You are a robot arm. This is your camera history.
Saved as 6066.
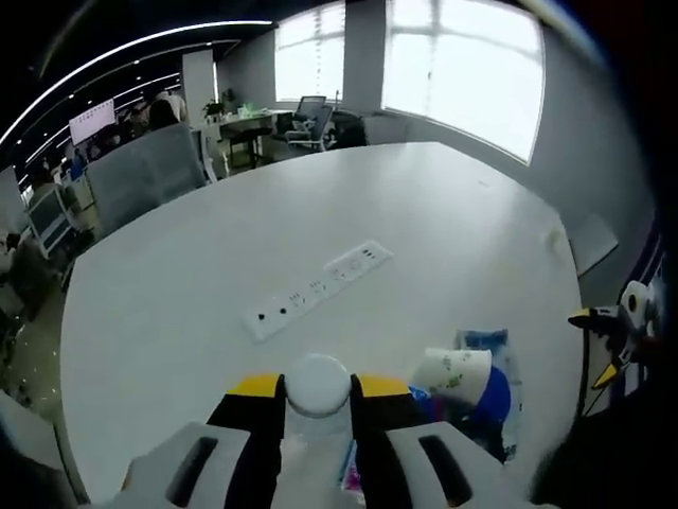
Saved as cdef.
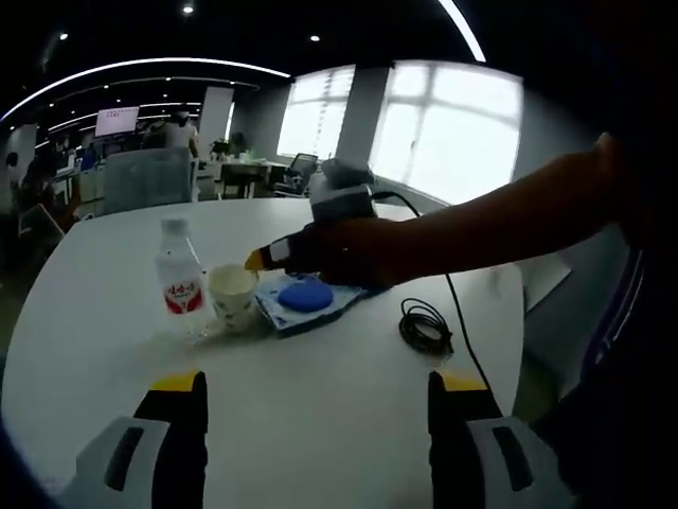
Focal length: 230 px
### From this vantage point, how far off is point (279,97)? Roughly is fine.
around 3399 mm

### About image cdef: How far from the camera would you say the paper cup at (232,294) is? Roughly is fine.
around 276 mm

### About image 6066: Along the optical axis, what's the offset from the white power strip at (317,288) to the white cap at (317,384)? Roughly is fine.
around -283 mm

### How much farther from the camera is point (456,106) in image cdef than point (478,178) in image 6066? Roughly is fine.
753 mm

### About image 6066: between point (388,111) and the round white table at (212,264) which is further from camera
point (388,111)

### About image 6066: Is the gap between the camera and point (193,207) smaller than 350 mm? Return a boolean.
false

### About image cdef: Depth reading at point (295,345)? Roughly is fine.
around 310 mm

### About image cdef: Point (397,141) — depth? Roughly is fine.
around 2159 mm

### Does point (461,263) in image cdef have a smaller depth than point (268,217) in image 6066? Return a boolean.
true

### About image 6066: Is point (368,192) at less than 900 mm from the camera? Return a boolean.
true

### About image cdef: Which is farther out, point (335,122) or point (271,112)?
point (271,112)

